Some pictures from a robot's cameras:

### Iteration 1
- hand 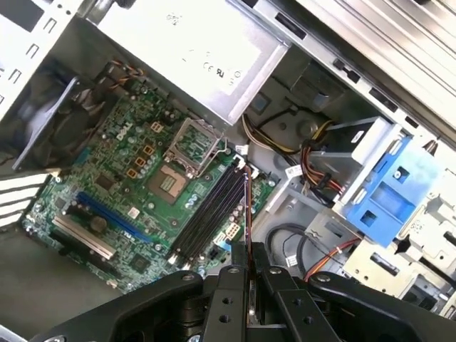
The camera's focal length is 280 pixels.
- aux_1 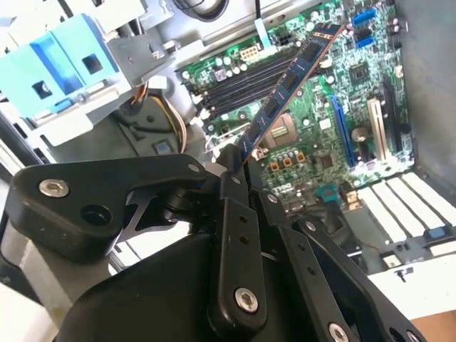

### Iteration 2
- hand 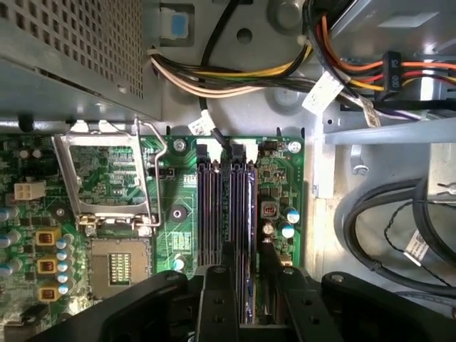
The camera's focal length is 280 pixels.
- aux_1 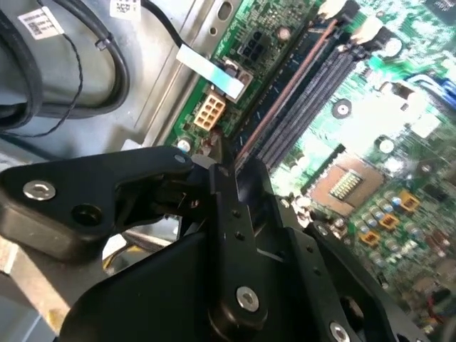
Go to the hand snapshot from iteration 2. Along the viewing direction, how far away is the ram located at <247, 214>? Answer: 0.168 m.
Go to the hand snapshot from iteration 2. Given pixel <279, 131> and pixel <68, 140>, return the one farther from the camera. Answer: Pixel <279, 131>.
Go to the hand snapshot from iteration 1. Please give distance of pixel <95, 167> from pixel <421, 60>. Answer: 0.360 m.
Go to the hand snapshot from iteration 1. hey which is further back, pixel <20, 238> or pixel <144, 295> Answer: Pixel <20, 238>.
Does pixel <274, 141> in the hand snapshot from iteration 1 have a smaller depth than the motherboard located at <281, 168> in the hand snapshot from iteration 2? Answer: No.
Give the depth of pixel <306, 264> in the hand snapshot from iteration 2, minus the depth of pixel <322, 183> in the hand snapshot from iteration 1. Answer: -0.153 m.
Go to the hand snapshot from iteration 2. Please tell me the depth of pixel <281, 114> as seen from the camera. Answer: 0.186 m.
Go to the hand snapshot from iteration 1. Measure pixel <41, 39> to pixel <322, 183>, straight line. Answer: 0.311 m.
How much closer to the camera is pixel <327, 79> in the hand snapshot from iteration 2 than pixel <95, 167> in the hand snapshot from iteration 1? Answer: 0.217 m.
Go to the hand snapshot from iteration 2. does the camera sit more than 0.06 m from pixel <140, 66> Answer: Yes.
